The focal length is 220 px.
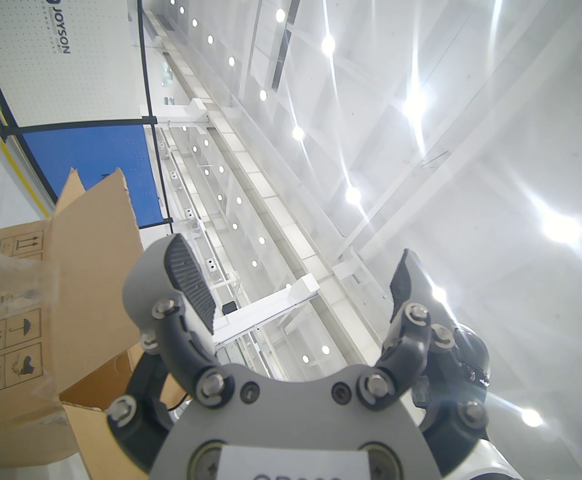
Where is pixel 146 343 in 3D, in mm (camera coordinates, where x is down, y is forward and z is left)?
(38, 76, 54)

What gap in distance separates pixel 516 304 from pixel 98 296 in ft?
11.073

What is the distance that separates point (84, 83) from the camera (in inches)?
59.59

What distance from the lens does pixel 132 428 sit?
6.1cm

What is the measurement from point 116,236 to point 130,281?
0.211 m

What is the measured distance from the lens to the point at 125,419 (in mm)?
62

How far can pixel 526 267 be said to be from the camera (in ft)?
6.784

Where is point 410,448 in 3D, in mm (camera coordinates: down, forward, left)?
(51, 49, -28)

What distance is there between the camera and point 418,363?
0.209 ft

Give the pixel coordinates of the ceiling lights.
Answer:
(328, 44)

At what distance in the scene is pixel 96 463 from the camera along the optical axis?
0.163m

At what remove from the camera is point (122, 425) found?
60 mm

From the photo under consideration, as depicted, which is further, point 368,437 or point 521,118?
point 521,118

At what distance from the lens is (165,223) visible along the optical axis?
9.229ft

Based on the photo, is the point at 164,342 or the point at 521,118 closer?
the point at 164,342

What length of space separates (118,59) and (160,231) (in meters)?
1.958

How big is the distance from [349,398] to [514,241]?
3.016 m
